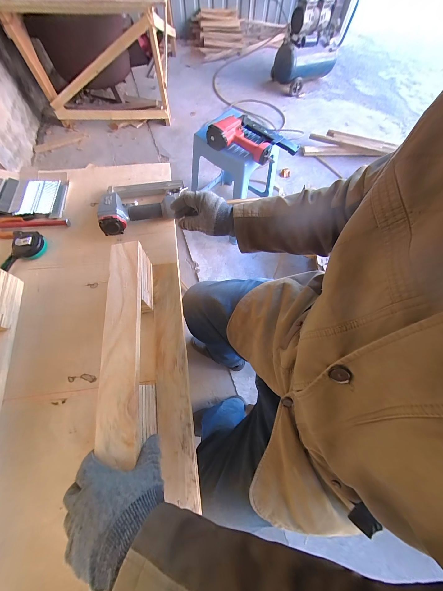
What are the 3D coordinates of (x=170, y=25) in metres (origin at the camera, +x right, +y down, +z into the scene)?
(-0.307, -1.625, 1.300)

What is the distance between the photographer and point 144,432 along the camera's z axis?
1.109 ft

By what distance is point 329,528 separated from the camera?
14.55 inches

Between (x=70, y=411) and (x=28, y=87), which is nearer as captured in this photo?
(x=70, y=411)

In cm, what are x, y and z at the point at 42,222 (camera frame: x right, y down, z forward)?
(-45.4, -18.5, 54.8)

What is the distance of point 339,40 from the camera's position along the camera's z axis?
5.564 feet

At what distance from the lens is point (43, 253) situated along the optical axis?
53.1cm

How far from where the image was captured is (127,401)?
1.056 ft

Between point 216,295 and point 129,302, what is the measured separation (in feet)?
0.825

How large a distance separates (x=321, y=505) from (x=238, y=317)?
1.213 feet

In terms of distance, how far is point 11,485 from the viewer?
366 mm

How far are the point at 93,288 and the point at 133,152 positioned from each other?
1407 millimetres

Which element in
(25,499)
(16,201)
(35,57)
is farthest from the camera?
(35,57)

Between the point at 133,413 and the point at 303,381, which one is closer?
the point at 303,381

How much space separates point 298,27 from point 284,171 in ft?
3.263

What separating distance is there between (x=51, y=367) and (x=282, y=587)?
19.14 inches

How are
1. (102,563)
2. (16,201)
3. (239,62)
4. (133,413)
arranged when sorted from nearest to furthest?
(102,563), (133,413), (16,201), (239,62)

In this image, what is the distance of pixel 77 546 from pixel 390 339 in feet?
1.258

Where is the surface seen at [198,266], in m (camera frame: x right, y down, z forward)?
(-0.131, -0.164, 1.204)

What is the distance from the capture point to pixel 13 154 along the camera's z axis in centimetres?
122.0

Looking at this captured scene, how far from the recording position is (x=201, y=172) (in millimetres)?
1384

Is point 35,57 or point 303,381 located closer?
point 303,381

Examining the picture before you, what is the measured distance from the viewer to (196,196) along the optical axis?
0.433m
